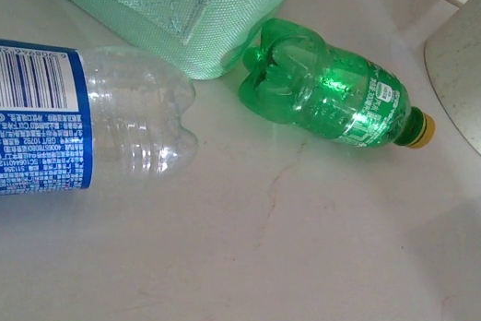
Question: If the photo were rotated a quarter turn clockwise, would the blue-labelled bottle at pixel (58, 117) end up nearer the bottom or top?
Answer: top

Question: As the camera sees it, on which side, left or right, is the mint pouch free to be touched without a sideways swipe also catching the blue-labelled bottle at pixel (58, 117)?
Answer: right

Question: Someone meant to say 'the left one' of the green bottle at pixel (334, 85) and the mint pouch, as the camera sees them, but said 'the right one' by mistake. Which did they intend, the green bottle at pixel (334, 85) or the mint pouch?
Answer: the mint pouch

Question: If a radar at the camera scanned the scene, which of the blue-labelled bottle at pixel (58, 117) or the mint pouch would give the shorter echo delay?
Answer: the blue-labelled bottle

